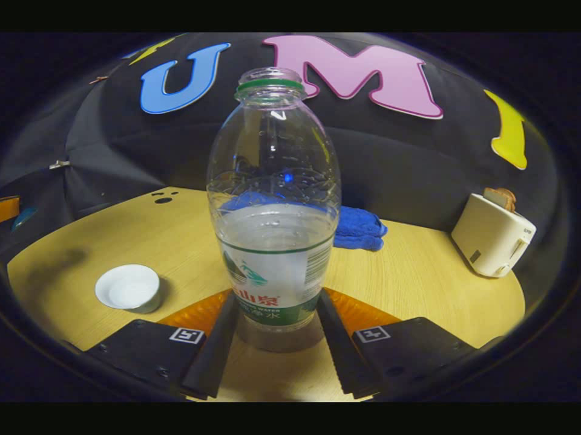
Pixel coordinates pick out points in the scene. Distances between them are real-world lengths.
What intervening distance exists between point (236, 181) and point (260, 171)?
1.1 centimetres

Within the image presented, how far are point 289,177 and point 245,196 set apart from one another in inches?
0.76

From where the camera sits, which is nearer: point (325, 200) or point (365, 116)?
point (325, 200)

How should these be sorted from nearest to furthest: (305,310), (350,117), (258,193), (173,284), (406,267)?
(258,193) < (305,310) < (173,284) < (406,267) < (350,117)

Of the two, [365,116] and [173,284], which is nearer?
[173,284]

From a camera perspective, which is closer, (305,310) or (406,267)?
(305,310)

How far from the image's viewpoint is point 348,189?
1.420ft

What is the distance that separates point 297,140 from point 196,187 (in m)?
0.61

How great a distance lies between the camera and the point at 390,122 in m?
0.33

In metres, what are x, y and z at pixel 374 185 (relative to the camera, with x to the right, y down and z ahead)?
(0.193, -0.083, 0.412)

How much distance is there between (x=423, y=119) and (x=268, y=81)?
0.42 metres

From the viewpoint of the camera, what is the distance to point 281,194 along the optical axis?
0.246 ft

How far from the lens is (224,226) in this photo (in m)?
0.08

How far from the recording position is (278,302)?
9.4cm

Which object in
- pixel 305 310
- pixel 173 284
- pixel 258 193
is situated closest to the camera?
pixel 258 193

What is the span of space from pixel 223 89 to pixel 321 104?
29.8cm

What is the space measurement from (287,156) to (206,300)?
11.3 cm

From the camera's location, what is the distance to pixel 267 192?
0.07 meters

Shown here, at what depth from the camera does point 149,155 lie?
465 mm

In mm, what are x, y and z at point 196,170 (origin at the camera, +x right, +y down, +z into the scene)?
(-295, -174, 549)

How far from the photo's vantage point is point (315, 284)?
10.0 centimetres

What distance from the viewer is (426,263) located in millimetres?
257

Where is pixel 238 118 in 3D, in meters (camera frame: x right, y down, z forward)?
(-0.023, -0.050, 0.074)
